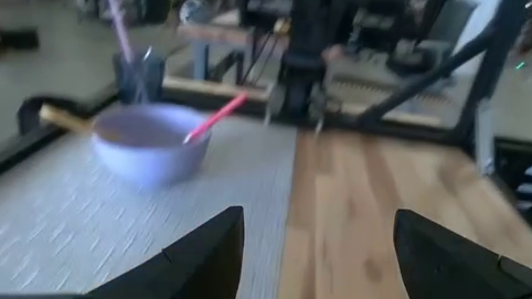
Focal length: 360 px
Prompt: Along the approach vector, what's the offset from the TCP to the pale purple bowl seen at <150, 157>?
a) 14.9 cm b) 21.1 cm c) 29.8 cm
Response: c

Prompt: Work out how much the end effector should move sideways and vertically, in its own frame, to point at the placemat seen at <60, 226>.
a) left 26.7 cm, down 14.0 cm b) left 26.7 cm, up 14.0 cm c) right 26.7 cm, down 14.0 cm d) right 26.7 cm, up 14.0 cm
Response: a

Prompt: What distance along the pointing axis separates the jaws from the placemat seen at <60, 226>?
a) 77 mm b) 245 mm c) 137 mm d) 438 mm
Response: b

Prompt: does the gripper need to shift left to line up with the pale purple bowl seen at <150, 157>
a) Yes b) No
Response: a

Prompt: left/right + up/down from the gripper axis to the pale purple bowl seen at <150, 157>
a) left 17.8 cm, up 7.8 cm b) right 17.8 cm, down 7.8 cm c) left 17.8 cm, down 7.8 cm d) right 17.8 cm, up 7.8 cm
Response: c

